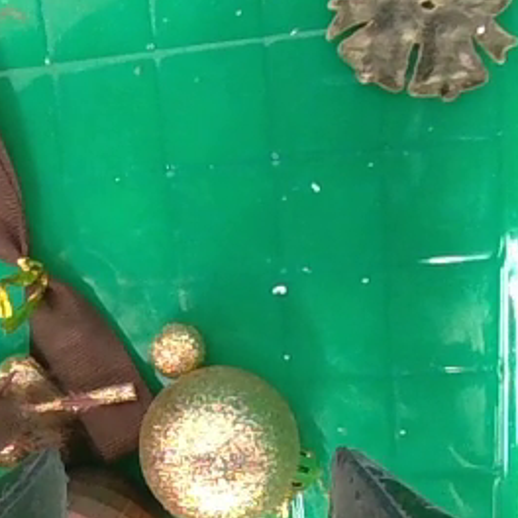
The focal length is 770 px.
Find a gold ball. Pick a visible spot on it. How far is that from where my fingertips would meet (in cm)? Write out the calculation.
Where the fingertips would meet: pixel (192, 473), depth: about 14.9 cm
Gold ball: pixel (218, 448), depth: about 17.4 cm
Forward = object depth - fingertip depth = 17.4 - 14.9 = 2.5 cm
Right of the fingertips: about 0.6 cm
Down from the fingertips: about -0.2 cm
Distance = sqrt(forward^2 + right^2 + down^2) = sqrt(2.5^2 + 0.6^2 + (-0.2)^2) = 2.6 cm
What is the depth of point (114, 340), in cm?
19.5
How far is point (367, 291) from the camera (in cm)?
18.8
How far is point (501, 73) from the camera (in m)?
0.169
